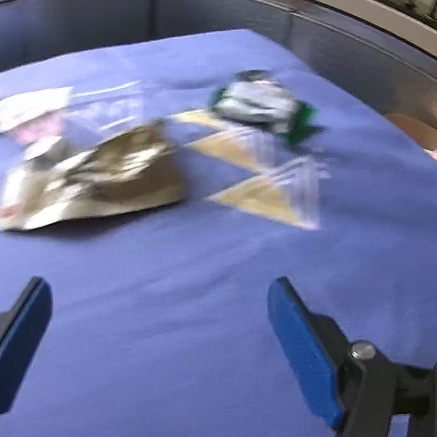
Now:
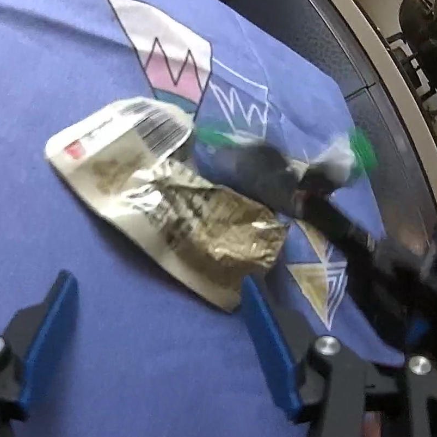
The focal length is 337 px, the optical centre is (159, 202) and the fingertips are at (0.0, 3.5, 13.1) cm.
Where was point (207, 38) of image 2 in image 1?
[67, 85]
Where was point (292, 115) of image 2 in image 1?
[175, 83]
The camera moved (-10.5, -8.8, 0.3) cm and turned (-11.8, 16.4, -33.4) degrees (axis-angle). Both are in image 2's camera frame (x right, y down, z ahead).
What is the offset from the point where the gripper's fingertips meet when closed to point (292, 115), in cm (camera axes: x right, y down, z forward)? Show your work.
Same point in image 1: (175, 83)
Lens distortion: significant, but it mostly cancels in the depth
Corrected for the turn = (175, 83) rotated by (11.8, -16.4, 33.4) degrees = (171, 5)
Disparity in x = 171 - 292 = -121 px
Pixels from centre = 171 - 159 = 12 px
Depth = (focal length * move right - pixels from centre * move ahead) / disparity = (337 * (-10.5) - 12 * 0.3) / (-121) = (-3538.5 - 3.6) / (-121) = -3542.1 / (-121) = 29.3 cm
Right of the camera: about 12.6 cm
Down from the camera: about -8.3 cm
Offset = (right, down, depth) - fingertips = (12.6, -8.3, 29.3) - (0.0, 3.5, 13.1) = (12.6, -11.8, 16.2) cm
Between the fingers? no
